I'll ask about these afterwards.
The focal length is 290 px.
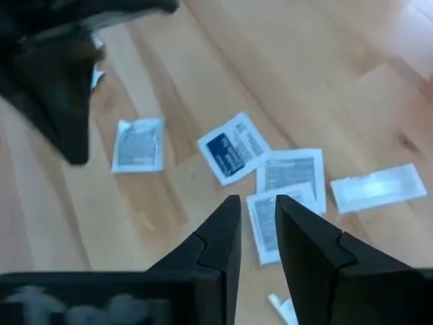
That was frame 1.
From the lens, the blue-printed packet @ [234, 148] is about 243 millimeters away.
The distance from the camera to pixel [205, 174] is 242 millimeters.
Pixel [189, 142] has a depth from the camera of 257 millimeters.
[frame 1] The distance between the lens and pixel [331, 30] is 262 millimeters.
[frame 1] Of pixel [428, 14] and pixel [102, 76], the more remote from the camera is pixel [102, 76].
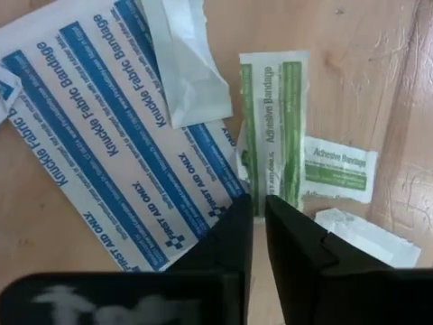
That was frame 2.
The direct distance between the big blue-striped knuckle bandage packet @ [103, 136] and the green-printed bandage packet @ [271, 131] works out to 55 millimeters.
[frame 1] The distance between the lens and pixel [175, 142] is 261 millimeters.
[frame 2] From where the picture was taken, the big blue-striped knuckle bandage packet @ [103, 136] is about 92 millimeters away.
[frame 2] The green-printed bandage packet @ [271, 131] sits 104 millimeters from the camera.
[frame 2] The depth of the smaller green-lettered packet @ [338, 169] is 112 millimeters.
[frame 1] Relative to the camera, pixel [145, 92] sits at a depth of 290 millimeters.
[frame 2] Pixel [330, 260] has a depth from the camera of 62 millimeters.
